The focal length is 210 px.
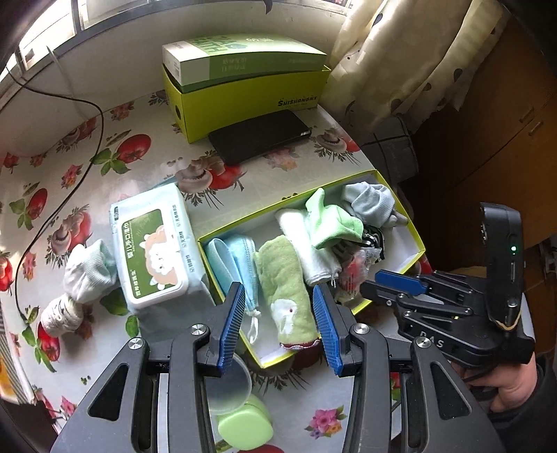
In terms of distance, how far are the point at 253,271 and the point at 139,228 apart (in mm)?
128

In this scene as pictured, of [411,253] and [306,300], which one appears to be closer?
[306,300]

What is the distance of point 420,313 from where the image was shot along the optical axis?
12.8 cm

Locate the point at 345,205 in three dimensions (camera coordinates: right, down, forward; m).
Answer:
(0.098, -0.041, 0.296)

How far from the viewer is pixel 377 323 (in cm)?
25.3

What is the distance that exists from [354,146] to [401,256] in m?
0.21

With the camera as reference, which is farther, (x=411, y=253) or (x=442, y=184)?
(x=442, y=184)

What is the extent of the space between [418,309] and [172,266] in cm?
20.9

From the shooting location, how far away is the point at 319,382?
0.21 metres

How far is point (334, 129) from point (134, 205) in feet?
1.19

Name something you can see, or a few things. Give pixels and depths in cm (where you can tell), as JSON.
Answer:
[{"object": "green cup", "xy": [247, 425]}, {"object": "tray", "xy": [414, 244], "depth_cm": 28.5}, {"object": "clear lid", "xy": [226, 387]}, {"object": "green box", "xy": [243, 101], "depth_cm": 28.4}, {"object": "cable", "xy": [86, 172]}, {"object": "wipes pack", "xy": [156, 247], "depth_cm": 17.5}]

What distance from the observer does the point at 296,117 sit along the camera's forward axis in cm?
34.9

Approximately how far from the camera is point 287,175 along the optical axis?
309 millimetres

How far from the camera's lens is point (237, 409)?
14.4 centimetres

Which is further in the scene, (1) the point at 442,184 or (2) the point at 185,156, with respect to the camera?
(1) the point at 442,184

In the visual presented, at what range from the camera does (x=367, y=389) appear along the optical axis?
48mm

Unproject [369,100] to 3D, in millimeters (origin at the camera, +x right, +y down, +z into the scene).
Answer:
(210, -302, 384)

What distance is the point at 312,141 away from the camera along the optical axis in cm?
34.7
